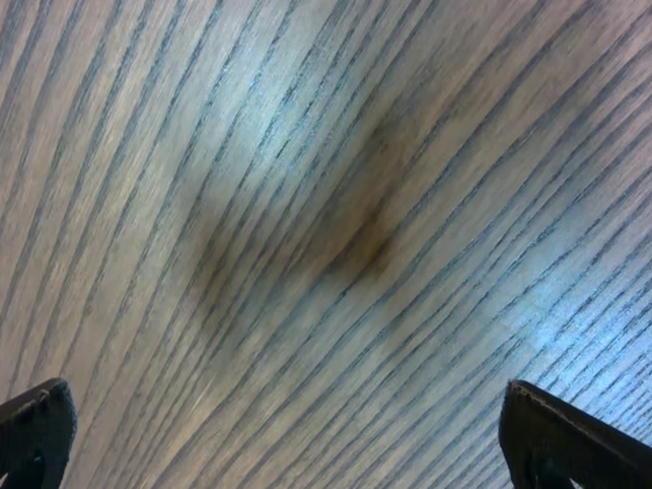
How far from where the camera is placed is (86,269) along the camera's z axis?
0.152 metres

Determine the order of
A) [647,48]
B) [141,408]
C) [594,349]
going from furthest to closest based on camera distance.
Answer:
[141,408] > [594,349] > [647,48]

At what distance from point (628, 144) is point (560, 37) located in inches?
1.39

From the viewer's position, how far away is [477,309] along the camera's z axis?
0.145m

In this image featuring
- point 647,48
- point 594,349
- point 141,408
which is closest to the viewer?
point 647,48

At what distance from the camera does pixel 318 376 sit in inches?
6.17

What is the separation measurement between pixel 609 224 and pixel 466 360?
0.059m

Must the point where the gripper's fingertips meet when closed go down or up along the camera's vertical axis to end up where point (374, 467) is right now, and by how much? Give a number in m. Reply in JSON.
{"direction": "down", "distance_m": 0.049}

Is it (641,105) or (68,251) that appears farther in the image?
(68,251)

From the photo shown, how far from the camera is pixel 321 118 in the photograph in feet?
0.435

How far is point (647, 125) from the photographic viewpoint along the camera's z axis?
0.127 metres

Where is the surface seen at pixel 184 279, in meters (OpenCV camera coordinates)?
(-0.050, 0.012, 0.151)

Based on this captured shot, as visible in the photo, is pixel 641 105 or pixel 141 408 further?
pixel 141 408

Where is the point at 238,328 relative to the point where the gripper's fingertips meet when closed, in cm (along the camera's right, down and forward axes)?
(-2.2, -0.5, 6.0)

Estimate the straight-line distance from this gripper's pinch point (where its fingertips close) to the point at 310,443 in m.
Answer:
0.081

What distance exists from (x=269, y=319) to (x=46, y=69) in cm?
11.0

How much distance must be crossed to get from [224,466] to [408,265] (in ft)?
0.356

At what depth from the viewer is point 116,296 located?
0.154 metres

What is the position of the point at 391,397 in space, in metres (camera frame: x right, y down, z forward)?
(0.023, 0.053, 0.157)

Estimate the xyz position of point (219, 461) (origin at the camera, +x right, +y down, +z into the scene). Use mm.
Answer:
(-42, 86, 171)

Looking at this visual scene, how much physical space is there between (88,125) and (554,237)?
0.151m

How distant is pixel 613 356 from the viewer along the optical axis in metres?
0.146

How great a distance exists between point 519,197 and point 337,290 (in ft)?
0.202

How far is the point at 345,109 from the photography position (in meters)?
0.131

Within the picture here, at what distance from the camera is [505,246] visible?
139mm

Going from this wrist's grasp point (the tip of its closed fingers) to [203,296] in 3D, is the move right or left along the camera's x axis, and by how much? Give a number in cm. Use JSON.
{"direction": "left", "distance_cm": 3.4}
